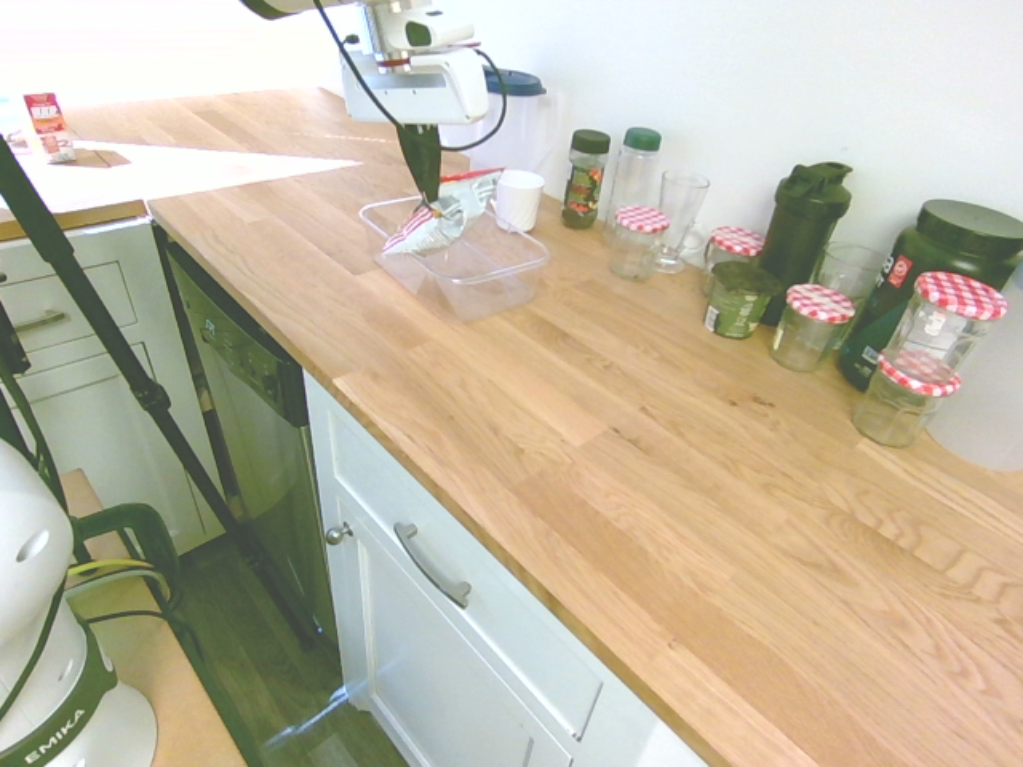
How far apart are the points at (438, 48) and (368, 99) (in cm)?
14.6
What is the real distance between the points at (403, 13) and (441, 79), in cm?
7.1
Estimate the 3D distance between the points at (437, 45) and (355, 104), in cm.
17.1
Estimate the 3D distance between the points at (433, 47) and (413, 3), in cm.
5.4
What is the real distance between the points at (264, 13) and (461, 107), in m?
0.21
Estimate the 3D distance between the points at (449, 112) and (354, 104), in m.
0.15
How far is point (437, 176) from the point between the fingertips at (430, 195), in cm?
2.8
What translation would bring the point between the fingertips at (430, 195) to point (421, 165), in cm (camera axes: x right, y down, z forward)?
-0.8, -2.7, -3.3
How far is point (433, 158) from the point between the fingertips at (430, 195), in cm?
5.0
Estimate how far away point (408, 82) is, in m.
0.71
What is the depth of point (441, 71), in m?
0.68
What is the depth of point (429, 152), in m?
0.75
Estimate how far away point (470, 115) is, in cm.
68.2
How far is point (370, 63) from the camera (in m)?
0.72
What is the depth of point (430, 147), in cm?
75.3
